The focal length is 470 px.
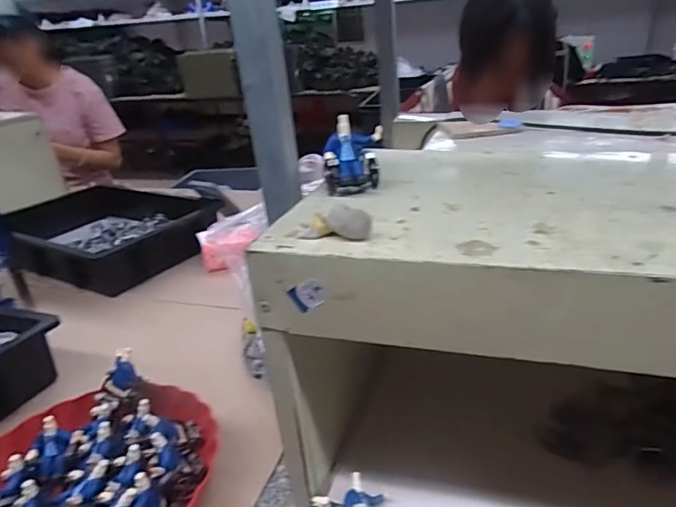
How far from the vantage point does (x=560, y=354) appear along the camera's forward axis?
277 millimetres

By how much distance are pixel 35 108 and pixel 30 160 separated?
23.08 inches

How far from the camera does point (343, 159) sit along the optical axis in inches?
16.41

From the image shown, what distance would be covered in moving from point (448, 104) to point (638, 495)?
0.96 meters

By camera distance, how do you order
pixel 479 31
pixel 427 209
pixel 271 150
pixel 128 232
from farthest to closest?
pixel 128 232
pixel 479 31
pixel 271 150
pixel 427 209

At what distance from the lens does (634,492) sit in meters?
0.42

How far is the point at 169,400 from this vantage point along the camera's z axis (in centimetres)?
56.5

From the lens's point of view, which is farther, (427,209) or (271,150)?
(271,150)

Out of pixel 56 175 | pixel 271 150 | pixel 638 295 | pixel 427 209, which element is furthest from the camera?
pixel 56 175

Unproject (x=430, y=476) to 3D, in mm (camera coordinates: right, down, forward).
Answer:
(100, 236, 497)

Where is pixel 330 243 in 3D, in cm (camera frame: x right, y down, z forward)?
(-0.4, -0.7, 33.0)

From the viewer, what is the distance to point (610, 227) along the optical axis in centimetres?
30.6

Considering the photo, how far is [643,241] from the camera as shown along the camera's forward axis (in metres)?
0.28

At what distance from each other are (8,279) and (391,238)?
79.9 cm

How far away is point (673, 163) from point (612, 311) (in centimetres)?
25.6

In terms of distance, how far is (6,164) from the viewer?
1.13 meters

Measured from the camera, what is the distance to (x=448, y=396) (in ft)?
1.74

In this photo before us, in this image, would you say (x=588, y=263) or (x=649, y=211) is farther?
(x=649, y=211)

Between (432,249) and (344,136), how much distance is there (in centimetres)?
15.9

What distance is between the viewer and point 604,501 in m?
0.43

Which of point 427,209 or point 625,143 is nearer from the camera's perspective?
point 427,209

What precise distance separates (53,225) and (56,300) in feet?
1.68

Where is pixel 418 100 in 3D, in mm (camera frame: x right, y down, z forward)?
(207, -390, 1196)
